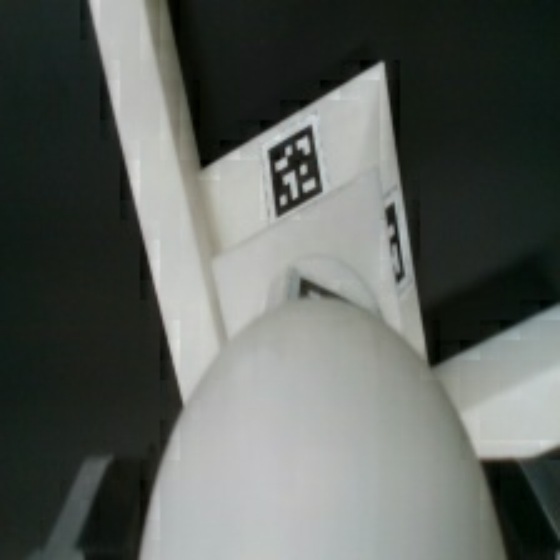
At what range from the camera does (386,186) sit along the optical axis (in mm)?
172

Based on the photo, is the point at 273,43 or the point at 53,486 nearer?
the point at 273,43

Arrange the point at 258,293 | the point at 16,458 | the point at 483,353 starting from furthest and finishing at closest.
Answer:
the point at 16,458 → the point at 483,353 → the point at 258,293

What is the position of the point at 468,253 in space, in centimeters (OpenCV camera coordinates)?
(8.7, -0.6, 18.7)

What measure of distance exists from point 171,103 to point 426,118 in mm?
112

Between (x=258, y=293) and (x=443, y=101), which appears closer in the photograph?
(x=258, y=293)

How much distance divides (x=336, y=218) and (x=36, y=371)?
17.4 cm

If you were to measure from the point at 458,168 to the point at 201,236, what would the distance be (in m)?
0.118

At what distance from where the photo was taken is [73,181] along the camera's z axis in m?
0.193

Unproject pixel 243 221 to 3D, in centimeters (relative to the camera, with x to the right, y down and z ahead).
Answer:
(-1.8, -1.4, 17.7)

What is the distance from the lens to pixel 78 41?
184 mm

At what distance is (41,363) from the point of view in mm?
208

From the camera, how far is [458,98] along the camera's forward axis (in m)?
0.178

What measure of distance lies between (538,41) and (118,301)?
0.207 metres

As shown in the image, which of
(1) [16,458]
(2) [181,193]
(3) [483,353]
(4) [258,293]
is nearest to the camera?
(4) [258,293]

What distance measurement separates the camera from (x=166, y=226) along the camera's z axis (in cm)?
16.2

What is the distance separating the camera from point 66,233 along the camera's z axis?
197mm

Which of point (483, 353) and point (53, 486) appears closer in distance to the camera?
point (483, 353)

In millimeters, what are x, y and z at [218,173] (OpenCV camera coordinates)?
(-30, -26, 181)

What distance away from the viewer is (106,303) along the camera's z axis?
20.2 centimetres

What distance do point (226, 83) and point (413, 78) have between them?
8.5 cm

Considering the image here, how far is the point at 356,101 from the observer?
0.555 ft

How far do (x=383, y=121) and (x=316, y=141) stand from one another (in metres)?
0.029
